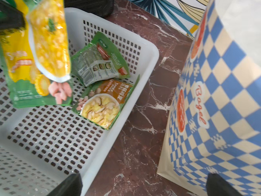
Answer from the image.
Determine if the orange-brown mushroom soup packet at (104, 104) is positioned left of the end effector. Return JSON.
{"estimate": true}
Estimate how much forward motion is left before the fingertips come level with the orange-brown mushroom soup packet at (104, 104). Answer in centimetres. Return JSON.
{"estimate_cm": 21.8}
